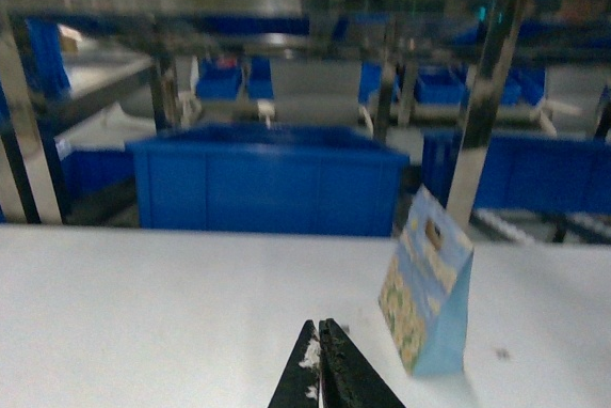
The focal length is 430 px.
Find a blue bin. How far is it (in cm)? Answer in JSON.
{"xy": [216, 176], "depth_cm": 72.2}
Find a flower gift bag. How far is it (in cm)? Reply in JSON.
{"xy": [424, 291], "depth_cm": 41.7}
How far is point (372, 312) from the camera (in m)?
0.518
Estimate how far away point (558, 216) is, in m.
1.085
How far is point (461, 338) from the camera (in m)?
0.411
